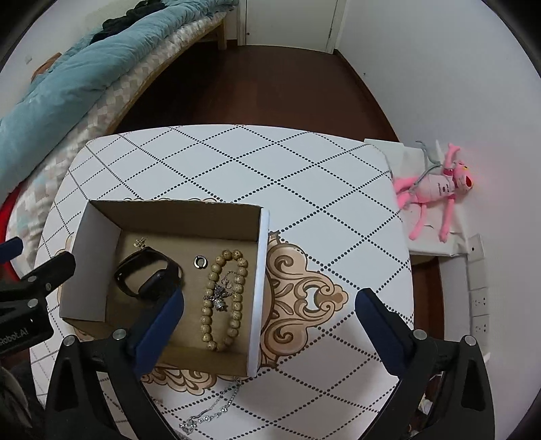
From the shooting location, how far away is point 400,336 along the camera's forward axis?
0.06 metres

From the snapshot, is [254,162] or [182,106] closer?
[254,162]

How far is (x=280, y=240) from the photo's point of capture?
21.2 centimetres

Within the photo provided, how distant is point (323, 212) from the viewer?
0.746ft

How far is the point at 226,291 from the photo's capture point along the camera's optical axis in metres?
0.19

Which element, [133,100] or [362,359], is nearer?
[362,359]

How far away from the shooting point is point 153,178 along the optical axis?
233mm

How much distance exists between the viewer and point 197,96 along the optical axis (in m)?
0.97

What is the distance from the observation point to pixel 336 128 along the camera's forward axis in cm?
92.2

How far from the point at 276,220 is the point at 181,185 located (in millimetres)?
121

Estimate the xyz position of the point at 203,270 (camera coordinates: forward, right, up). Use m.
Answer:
(0.192, -0.063, -0.039)

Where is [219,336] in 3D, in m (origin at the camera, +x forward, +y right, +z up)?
(0.169, -0.045, -0.097)

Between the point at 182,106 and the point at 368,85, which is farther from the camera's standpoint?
the point at 368,85

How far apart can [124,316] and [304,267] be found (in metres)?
0.20

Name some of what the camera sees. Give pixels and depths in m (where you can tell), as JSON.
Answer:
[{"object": "black wristband", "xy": [146, 274]}, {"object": "open cardboard box", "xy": [256, 270]}, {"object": "white table", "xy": [304, 176], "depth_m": 0.245}, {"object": "bead bracelet", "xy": [216, 270]}, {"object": "small metal ring", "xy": [200, 262]}, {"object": "pink plush toy", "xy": [436, 193], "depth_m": 0.489}]

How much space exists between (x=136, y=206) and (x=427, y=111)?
0.98 meters

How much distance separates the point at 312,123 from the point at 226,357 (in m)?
1.03

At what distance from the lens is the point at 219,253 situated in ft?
0.66
